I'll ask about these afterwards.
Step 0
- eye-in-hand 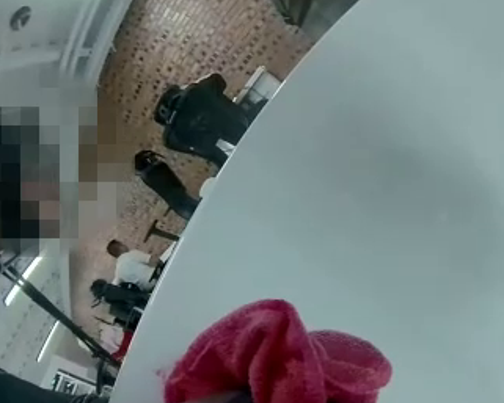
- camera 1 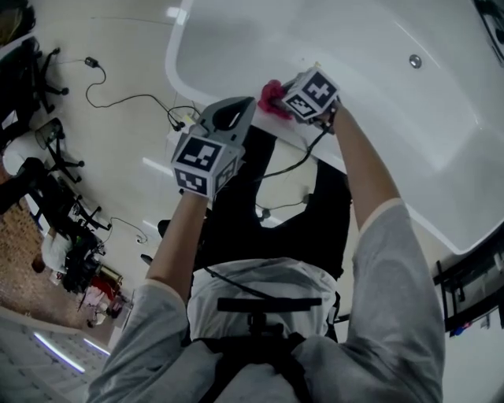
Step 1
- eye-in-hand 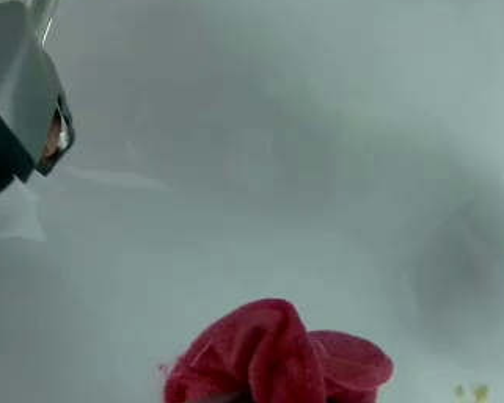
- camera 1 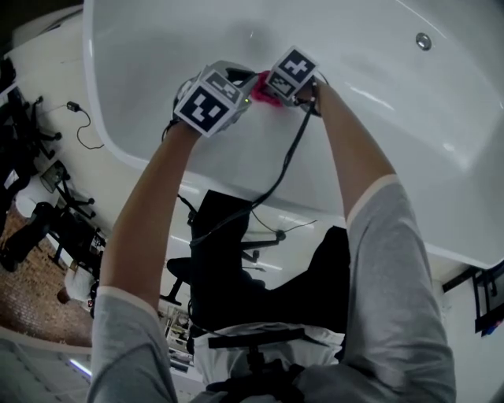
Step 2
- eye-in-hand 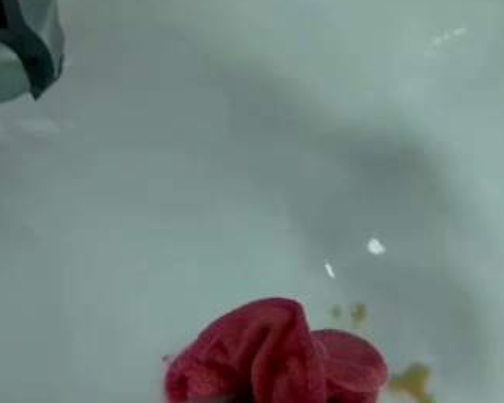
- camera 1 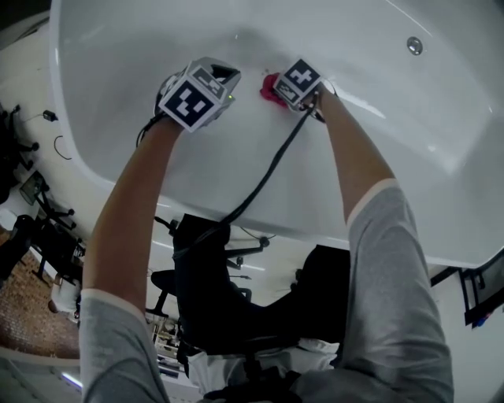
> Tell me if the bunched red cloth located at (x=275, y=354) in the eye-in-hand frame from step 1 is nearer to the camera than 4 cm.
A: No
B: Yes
A
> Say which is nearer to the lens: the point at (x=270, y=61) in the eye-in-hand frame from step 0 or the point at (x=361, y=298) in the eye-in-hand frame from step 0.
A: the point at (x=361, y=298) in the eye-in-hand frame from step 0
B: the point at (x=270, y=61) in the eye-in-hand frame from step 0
A
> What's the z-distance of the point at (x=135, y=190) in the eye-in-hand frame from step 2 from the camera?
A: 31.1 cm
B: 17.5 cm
B
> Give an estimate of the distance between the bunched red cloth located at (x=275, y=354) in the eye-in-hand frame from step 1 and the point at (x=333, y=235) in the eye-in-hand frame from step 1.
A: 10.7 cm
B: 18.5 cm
A
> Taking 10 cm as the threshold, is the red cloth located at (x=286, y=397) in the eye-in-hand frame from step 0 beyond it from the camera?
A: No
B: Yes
A
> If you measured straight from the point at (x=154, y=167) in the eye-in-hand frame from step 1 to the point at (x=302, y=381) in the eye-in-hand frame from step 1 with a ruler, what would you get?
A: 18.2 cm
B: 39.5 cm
A
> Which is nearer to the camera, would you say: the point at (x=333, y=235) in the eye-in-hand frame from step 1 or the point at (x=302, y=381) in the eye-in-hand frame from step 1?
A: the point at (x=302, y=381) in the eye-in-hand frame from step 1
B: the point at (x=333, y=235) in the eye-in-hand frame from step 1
A
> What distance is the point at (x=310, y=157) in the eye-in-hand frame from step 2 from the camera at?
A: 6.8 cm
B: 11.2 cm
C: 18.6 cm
C
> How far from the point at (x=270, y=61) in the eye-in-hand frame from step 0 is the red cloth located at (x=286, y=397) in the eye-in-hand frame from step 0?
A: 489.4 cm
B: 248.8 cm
B
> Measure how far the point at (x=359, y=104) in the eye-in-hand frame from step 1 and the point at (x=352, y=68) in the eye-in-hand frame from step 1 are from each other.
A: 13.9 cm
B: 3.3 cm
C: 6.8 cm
B
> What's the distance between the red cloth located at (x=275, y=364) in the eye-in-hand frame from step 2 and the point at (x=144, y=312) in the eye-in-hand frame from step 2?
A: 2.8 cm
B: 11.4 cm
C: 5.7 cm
B
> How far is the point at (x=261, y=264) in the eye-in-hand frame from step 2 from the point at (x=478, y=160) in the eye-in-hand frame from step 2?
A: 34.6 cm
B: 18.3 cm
B
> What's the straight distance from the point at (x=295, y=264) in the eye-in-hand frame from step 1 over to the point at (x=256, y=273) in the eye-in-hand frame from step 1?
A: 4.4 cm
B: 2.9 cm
B
